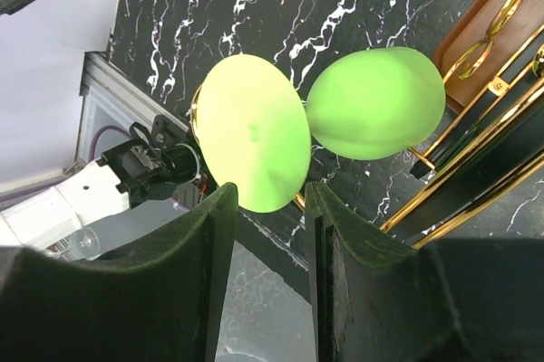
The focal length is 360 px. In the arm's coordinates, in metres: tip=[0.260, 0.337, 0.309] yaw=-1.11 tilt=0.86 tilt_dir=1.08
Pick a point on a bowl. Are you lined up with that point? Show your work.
Bowl: pixel (376, 104)
Where the gripper would land if lowered straight down: (292, 178)
Gap right in the image ≈ 0.007 m
Gap up in the image ≈ 0.027 m
Image right, in the arm's axes = (cos(yaw), sin(yaw)) = (cos(-1.11), sin(-1.11)) = (0.445, -0.896)
Image up, in the arm's axes = (-sin(yaw), cos(yaw)) = (0.896, 0.445)
Move = gap right × image right + gap up × image up = 0.007 × (0.445, -0.896) + 0.027 × (0.896, 0.445) = (0.027, 0.006) m
Goal = tip + move = (0.260, 0.337) + (0.027, 0.006) = (0.287, 0.343) m
Length of the move = √(0.027² + 0.006²) = 0.028 m
Lined up (within 0.02 m)? 0.028 ≥ 0.02, so no
